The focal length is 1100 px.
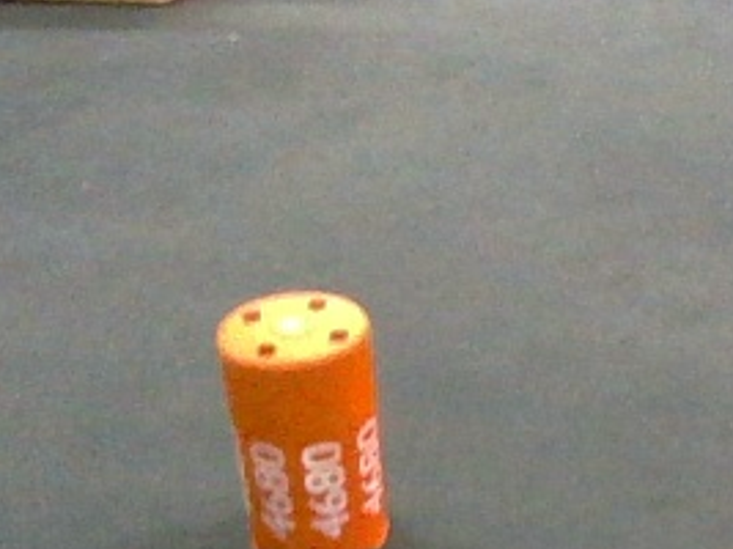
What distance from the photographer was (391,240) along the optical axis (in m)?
0.615

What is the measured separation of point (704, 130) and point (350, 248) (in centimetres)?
32.7

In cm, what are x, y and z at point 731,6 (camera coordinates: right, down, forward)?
(38.9, -28.7, 117.3)

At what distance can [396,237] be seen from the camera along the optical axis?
61.9 centimetres

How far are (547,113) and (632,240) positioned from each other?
259 millimetres

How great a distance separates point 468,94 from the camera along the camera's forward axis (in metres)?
0.893

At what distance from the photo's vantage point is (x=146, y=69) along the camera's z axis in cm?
98.2

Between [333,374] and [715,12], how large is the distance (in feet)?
3.120

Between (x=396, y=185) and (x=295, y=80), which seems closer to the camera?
(x=396, y=185)

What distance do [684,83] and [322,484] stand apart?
26.36 inches

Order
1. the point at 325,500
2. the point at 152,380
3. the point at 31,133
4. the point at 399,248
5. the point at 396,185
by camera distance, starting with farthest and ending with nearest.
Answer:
1. the point at 31,133
2. the point at 396,185
3. the point at 399,248
4. the point at 152,380
5. the point at 325,500

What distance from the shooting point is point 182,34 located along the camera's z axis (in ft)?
3.611

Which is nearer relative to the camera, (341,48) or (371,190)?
(371,190)

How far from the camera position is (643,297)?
534 mm

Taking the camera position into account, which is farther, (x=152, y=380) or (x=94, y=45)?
(x=94, y=45)

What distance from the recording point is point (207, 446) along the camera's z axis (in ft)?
1.403

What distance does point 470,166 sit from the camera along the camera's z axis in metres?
0.729

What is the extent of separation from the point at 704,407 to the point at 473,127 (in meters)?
0.411

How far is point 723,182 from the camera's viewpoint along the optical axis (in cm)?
68.8

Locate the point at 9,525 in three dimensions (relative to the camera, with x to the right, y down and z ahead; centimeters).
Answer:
(-12.0, 8.6, 39.0)

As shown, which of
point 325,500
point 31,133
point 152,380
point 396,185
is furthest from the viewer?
point 31,133

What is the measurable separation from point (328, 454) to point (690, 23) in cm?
89.7

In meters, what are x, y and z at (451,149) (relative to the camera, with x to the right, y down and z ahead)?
(0.059, -0.084, 0.768)
